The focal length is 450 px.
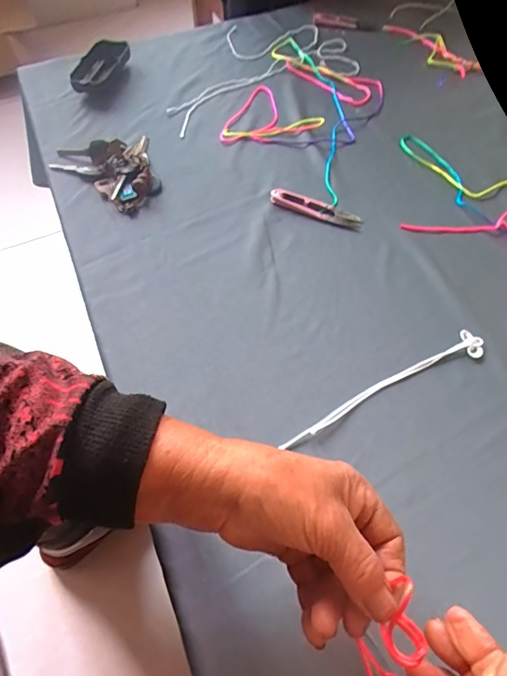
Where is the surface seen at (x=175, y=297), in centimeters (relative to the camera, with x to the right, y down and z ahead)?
(-7.6, -3.9, 44.0)

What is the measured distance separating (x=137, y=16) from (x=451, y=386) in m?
2.074

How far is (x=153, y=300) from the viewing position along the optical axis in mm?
441

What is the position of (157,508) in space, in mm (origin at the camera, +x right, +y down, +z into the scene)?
(-54, 96, 255)

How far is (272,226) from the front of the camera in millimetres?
487

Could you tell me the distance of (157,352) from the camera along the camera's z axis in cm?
40.8

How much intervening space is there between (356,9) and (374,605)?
87.9 cm

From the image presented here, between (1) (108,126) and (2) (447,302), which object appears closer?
(2) (447,302)

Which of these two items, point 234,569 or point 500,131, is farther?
point 500,131

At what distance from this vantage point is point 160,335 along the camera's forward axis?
0.418m

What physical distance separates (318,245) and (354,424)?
198 millimetres

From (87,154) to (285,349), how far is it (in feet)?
1.185

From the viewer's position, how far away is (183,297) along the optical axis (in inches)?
17.27

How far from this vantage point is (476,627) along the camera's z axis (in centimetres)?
22.5

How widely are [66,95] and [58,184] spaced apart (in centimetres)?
20.0

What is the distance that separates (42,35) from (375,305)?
2.001 m

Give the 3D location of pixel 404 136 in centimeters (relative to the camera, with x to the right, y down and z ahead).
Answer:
(18.7, -25.1, 56.1)

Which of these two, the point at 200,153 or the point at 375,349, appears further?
the point at 200,153

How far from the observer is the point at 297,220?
0.495 meters

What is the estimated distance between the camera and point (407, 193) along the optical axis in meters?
0.512

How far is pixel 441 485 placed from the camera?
1.116ft

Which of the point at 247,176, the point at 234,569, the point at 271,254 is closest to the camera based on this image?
the point at 234,569

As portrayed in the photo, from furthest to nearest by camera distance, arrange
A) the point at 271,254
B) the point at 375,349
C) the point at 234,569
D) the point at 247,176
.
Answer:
the point at 247,176 > the point at 271,254 > the point at 375,349 > the point at 234,569
